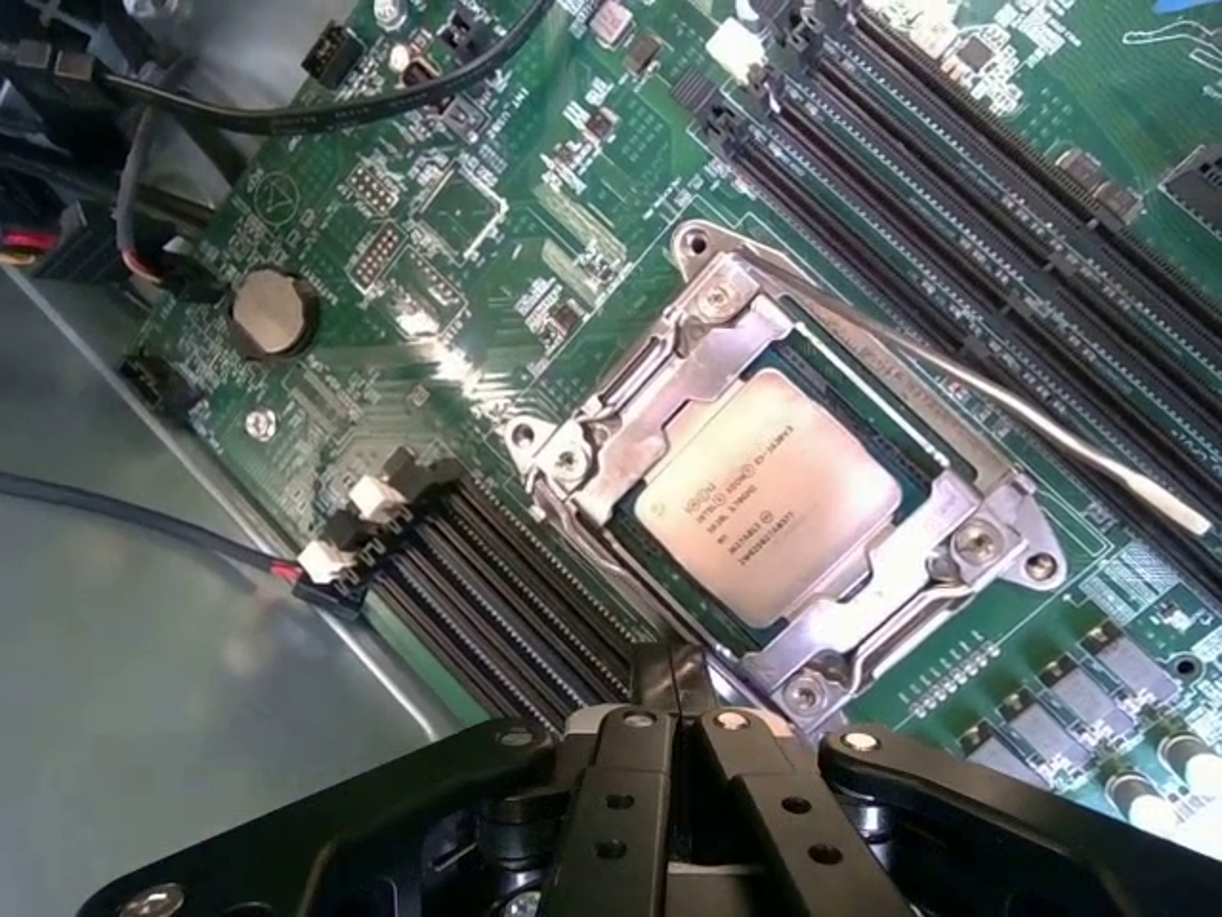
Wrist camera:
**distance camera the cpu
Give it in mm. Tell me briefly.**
I'd say 150 millimeters.

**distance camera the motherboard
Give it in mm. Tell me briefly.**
I'd say 169 millimeters.

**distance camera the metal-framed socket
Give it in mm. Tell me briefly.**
I'd say 159 millimeters.

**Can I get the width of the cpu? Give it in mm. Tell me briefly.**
Close to 42 millimeters.

